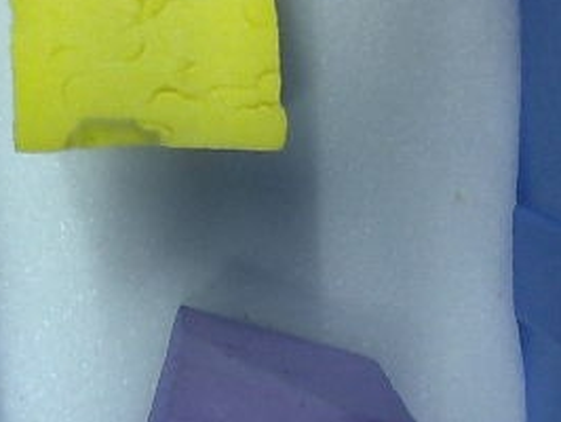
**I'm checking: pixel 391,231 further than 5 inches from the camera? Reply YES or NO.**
YES

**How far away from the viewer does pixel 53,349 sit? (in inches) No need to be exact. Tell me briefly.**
In camera coordinates, pixel 53,349 has a depth of 10 inches.

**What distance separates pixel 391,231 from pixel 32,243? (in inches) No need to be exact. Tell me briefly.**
A straight line from pixel 391,231 to pixel 32,243 would be 4 inches long.

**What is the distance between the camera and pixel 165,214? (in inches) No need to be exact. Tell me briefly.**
Along the camera's viewing axis, pixel 165,214 is 10 inches out.

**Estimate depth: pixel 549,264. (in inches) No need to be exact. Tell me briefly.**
The camera is separated from pixel 549,264 by 10 inches.

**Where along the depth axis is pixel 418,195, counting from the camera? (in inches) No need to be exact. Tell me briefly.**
Pixel 418,195 has a depth from the camera of 10 inches.

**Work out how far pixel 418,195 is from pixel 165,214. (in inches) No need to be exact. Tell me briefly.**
The actual distance between pixel 418,195 and pixel 165,214 is close to 3 inches.

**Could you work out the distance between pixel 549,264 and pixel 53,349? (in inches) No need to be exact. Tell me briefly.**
The Euclidean distance from pixel 549,264 to pixel 53,349 measures 5 inches.

